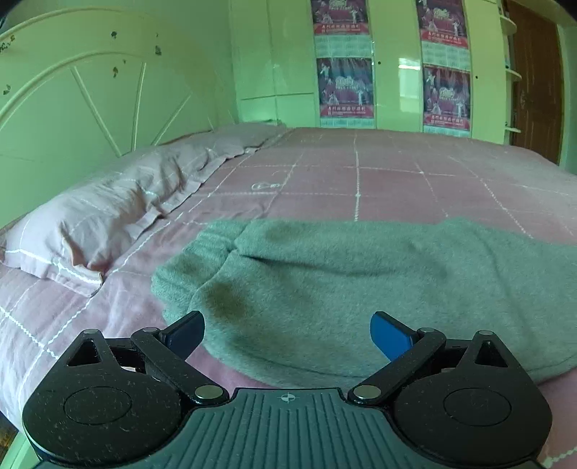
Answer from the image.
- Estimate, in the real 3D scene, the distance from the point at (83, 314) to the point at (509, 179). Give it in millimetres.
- 897 millimeters
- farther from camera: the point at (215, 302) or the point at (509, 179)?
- the point at (509, 179)
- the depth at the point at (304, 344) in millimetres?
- 172 millimeters
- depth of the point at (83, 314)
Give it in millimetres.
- 236 millimeters
